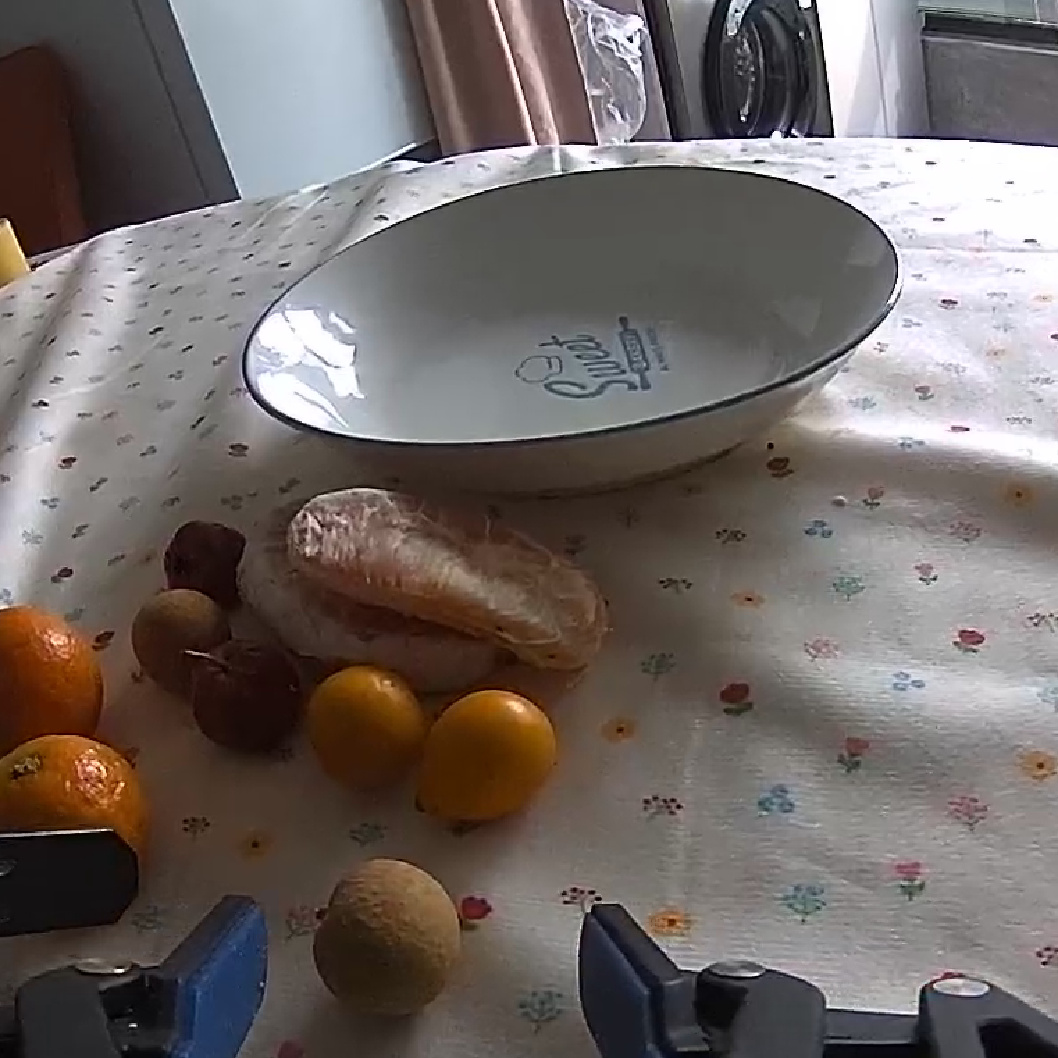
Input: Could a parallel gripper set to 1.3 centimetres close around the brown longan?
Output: Nope
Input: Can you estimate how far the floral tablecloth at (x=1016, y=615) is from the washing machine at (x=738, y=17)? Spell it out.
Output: One hundred eighty-two centimetres
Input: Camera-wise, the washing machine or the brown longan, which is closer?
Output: The brown longan
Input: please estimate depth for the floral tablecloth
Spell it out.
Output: Twenty-one centimetres
